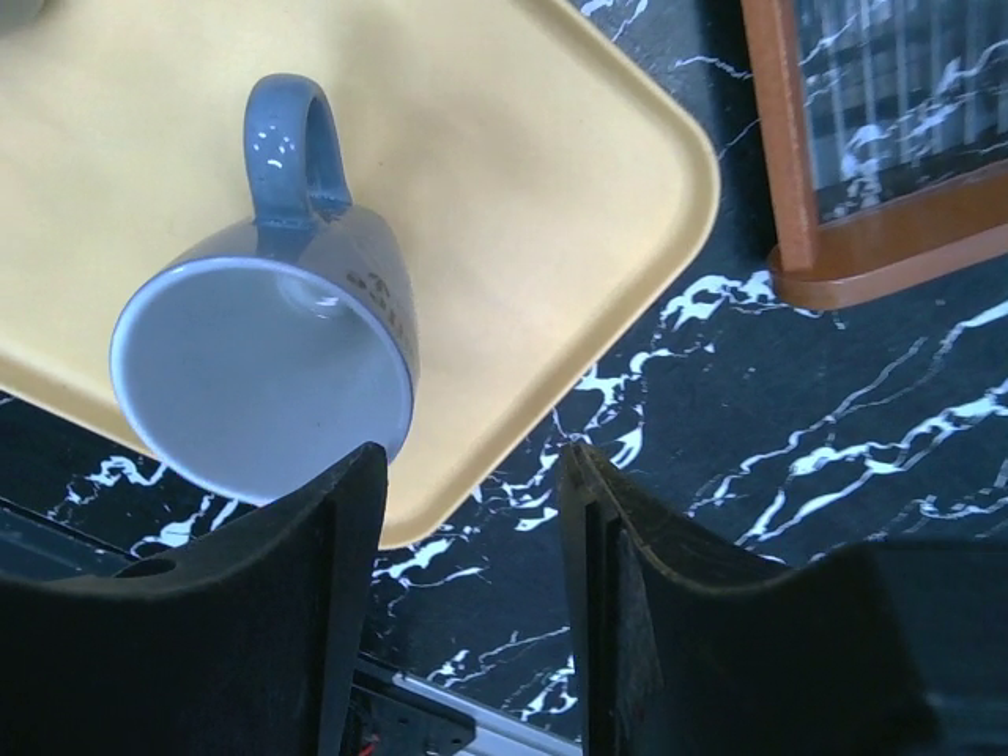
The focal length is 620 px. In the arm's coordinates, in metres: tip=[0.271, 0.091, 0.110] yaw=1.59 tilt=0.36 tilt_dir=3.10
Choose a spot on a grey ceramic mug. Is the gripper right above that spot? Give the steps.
Grey ceramic mug: at (263, 355)
Where the gripper would land: (471, 305)
Error right in the picture ≈ -0.056 m
Error up in the picture ≈ 0.013 m (as if seen from straight overhead; perspective puts the point's pixel below the landing spot)
Picture right, in the arm's axes = (cos(yaw), sin(yaw)) = (cos(1.59), sin(1.59)) = (-0.019, 1.000)
Picture up, in the arm's axes = (-sin(yaw), cos(yaw)) = (-1.000, -0.019)
Move = error right × picture right + error up × picture up = -0.056 × (-0.019, 1.000) + 0.013 × (-1.000, -0.019) = (-0.012, -0.056) m
Target = tip + move = (0.271, 0.091) + (-0.012, -0.056) = (0.259, 0.035) m
Distance to move = √((-0.012)² + (-0.056)²) = 0.057 m
Lined up (within 0.02 m)? 0.057 ≥ 0.02, so no
